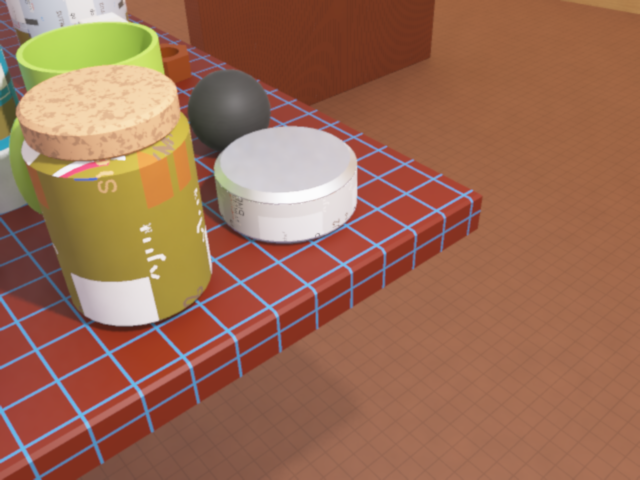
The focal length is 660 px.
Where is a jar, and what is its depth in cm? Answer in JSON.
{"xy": [118, 191], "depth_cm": 27.6}
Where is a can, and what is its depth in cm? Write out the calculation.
Position in the image: (286, 184)
Opposite edges: (216, 185), (356, 185)
Size in the image = 356 − 216 = 140 px
True size ≈ 8.1 cm
Distance from the camera = focal length × true size / size in the image = 660 × 8.1 / 140 = 38.2 cm
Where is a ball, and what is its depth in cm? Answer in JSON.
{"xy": [227, 108], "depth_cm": 42.5}
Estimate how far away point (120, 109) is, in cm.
27.5
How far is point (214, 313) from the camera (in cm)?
33.6
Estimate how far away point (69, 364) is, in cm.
31.0
